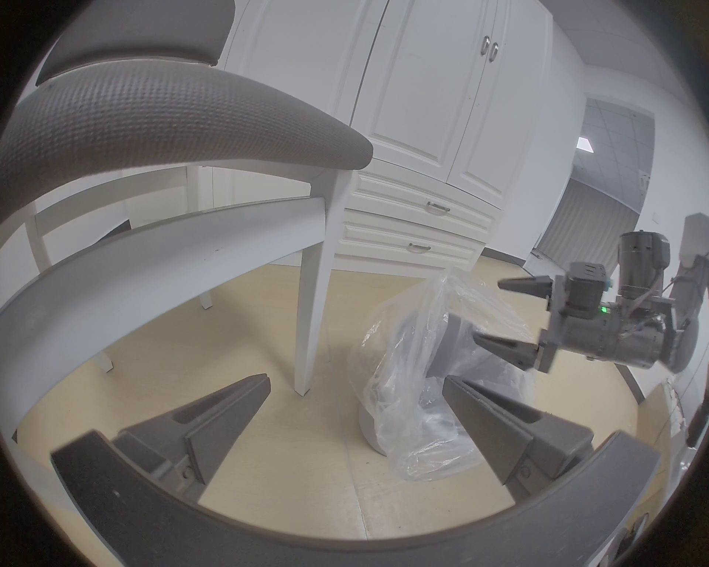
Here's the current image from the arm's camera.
(1) Please give distance of the surface at column 281, row 361 from the surface at column 315, row 321. Answer in millimeters. A rough figure will do. Digits only.
Solution: 250
(2) The surface at column 512, row 299 nearer to the lens than the surface at column 315, row 321?
Solution: Nope.
(3) Is the surface at column 410, row 265 at a shallower depth than the surface at column 510, row 232?
Solution: Yep.
(4) Please tell me the depth of the surface at column 483, row 182 as seen from the camera. Answer in millimeters. A rough figure will do. Digits only.
Solution: 652
(5) The surface at column 281, row 361 is how far from the camera, in millimeters? A rough figure will do. Digits only.
Solution: 415
(6) Can you measure the surface at column 529, row 282 to the surface at column 483, row 182, in millimeters? A rough figure will do. Digits only.
Solution: 705
